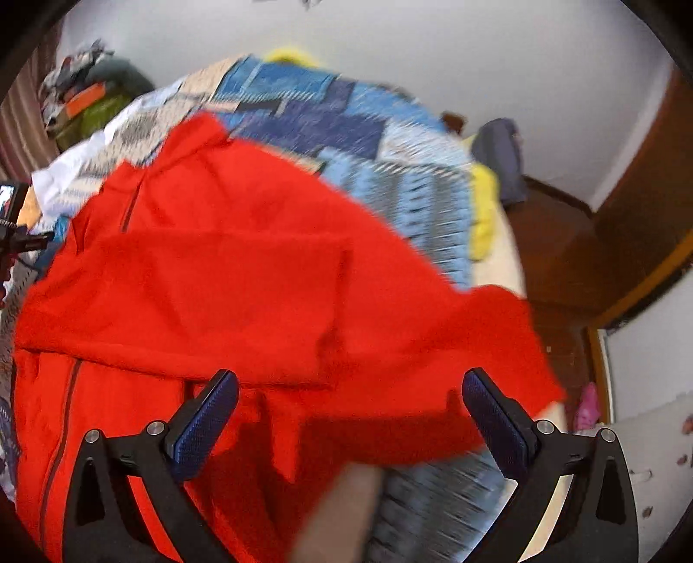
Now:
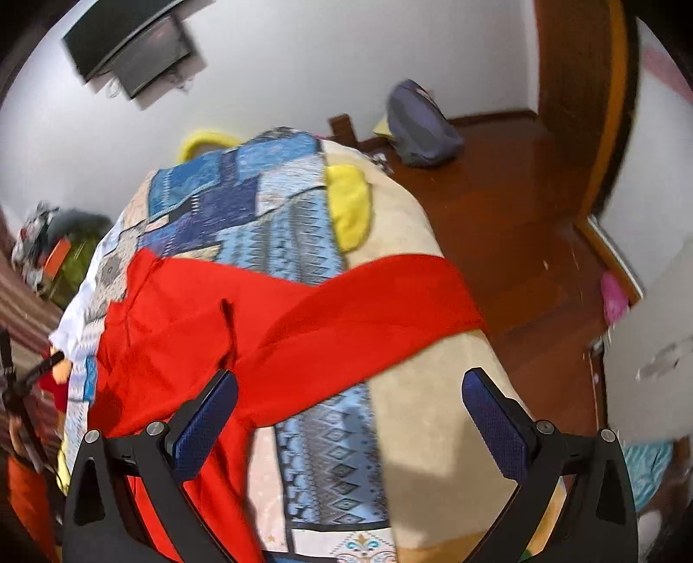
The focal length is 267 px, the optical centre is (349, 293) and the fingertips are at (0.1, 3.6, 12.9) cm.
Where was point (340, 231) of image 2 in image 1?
[477, 235]
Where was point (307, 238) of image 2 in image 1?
[444, 221]
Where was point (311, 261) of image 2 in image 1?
[443, 250]
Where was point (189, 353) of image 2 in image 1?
[236, 289]
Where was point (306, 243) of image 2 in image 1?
[442, 225]
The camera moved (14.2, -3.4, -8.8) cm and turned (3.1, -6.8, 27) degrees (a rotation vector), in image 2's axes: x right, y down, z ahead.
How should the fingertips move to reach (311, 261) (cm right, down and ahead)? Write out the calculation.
In image 1: (443, 250)
Lens distortion: small
Without the rotation = (443, 250) rotated by (-3.1, 6.8, -27) degrees = (450, 216)
Disparity in x = 450 - 311 = 139 px
Pixels from centre = 450 - 349 = 101 px
Depth = (focal length * move right - pixels from centre * move ahead) / disparity = (267 * 14.2 - 101 * (-8.8)) / 139 = (3791.4 - (-888.8)) / 139 = 4680.2 / 139 = 33.7 cm
Right of the camera = (x - centre x) * depth / focal length = (311 - 349) * 33.7 / 267 = -4.8 cm
Down from the camera = (y - centre y) * depth / focal length = (261 - 293) * 33.7 / 267 = -4.0 cm
Offset = (right, down, depth) - fingertips = (-4.8, -4.0, 33.7) - (0.1, 3.6, 12.9) = (-4.9, -7.6, 20.8) cm
If I closed now, would that point be between the fingertips? no
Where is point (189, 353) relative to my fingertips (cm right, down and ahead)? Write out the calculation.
In image 1: (236, 289)
Lens distortion: too large to triangulate
Depth by eye ≈ 26.9 cm
Right of the camera ≈ -19.0 cm
Down from the camera ≈ 7.2 cm
Offset = (right, down, depth) - fingertips = (-19.0, 7.2, 26.9) - (0.1, 3.6, 12.9) = (-19.1, 3.6, 14.0) cm
If I closed now, would that point be between the fingertips? no
